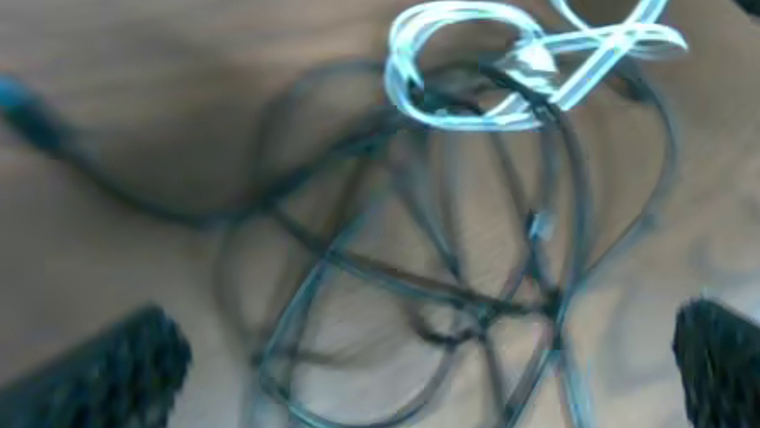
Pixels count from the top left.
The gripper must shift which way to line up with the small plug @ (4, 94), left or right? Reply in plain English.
Relative to the end effector, the small plug @ (4, 94) falls on the left.
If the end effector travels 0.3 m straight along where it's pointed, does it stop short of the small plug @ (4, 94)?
No
